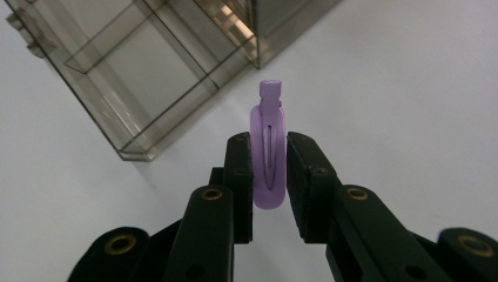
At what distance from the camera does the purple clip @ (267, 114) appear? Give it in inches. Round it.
4 in
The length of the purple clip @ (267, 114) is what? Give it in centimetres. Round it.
5 cm
